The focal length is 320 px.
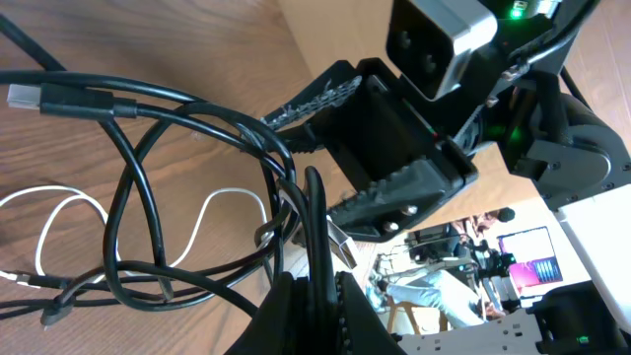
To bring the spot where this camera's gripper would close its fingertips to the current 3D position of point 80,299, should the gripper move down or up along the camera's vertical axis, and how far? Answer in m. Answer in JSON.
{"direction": "down", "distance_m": 0.083}

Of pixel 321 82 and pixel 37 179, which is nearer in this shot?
pixel 321 82

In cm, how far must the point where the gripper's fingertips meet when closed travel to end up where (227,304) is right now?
39.8

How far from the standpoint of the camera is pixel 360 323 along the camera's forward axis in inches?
2.51

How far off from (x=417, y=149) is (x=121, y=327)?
34.4 cm

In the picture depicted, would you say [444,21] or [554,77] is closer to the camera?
[444,21]

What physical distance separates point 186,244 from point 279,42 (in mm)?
612

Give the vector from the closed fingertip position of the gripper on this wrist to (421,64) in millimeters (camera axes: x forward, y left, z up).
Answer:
(54, -49, 87)

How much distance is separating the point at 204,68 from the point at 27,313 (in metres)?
0.424

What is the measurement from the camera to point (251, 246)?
0.521 metres

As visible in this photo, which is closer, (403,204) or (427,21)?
(427,21)

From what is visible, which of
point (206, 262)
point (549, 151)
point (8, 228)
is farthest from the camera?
point (206, 262)

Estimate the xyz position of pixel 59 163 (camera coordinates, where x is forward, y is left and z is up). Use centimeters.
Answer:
(32.5, 26.5, 1.5)

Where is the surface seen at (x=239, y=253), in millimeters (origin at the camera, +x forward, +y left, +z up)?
(493, 121, -117)

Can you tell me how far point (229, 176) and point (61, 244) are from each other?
0.253 metres

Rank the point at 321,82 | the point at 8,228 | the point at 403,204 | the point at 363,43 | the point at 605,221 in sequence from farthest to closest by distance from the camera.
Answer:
the point at 363,43, the point at 8,228, the point at 605,221, the point at 321,82, the point at 403,204

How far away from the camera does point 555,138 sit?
0.666 ft

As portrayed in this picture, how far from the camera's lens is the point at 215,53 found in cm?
59.7

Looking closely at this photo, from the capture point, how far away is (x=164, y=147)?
43.7 cm

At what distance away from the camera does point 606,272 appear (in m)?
0.266

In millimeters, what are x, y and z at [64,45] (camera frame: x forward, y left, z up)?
(366, 293, 153)

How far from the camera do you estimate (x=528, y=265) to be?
2.743 metres

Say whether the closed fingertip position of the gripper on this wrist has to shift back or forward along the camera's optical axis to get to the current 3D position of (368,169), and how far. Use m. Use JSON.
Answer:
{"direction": "forward", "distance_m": 0.102}

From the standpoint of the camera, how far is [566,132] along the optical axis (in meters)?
0.203

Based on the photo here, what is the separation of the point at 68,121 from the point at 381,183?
361 millimetres

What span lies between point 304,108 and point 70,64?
34.4cm

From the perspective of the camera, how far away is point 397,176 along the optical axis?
0.511 feet
